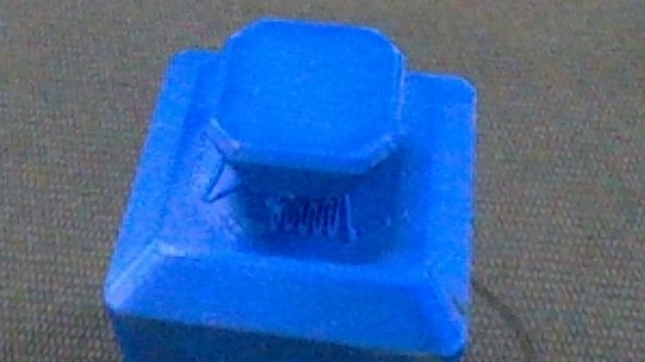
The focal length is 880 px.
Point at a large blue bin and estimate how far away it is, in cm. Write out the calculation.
Pixel: (292, 272)
Edges: (122, 230), (469, 286)
Span in the image = √((469 - 122)² + (286 - 230)²) = 351 px
Physical span ≈ 4.6 cm
Distance = focal length · physical span / span in the image = 880 · 4.6 / 351 = 11.5 cm
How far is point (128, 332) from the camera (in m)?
0.12
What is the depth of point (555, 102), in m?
0.23
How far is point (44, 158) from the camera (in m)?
0.22
